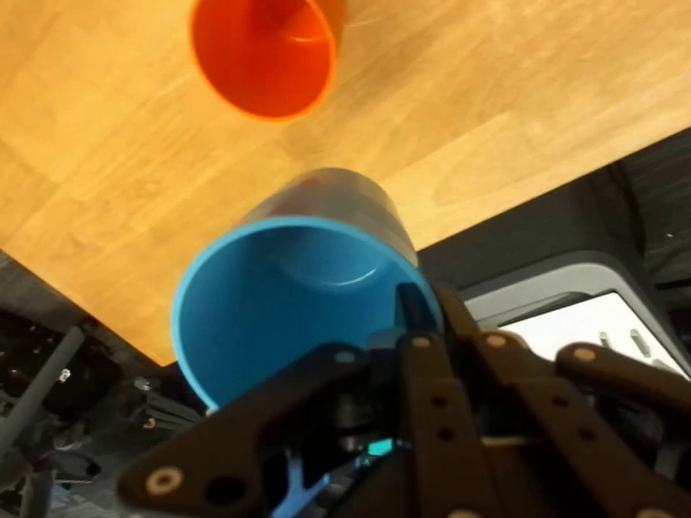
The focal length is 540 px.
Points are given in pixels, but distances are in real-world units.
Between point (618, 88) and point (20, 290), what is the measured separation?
6.071ft

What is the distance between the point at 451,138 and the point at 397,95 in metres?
0.048

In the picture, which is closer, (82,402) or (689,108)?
(689,108)

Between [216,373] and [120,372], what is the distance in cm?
189.2

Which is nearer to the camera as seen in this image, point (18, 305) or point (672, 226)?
point (672, 226)

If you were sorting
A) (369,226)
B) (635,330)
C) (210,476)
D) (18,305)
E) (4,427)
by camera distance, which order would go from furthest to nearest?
(18,305) → (4,427) → (635,330) → (369,226) → (210,476)

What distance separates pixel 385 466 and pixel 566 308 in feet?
2.612

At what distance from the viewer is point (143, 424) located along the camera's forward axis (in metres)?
1.959

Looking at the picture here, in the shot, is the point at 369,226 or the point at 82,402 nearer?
the point at 369,226

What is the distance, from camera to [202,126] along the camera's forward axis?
1.336 ft

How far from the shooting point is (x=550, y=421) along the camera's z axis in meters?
0.093

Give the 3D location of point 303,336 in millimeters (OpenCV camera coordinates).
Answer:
(-16, 29, 202)

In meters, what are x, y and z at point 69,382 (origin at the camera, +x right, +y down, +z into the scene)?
(-0.951, 0.426, 1.833)

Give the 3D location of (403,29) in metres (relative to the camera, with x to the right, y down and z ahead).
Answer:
(0.035, -0.139, 0.327)

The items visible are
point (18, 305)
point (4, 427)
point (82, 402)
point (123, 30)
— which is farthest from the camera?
point (82, 402)

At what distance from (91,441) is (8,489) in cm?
31.9

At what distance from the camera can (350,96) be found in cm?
36.4

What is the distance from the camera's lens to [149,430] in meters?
2.020

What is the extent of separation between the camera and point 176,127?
16.27 inches

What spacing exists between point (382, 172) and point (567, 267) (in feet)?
1.559

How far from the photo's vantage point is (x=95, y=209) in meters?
0.497

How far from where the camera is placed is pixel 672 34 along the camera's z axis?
299 mm

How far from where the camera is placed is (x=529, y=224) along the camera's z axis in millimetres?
886
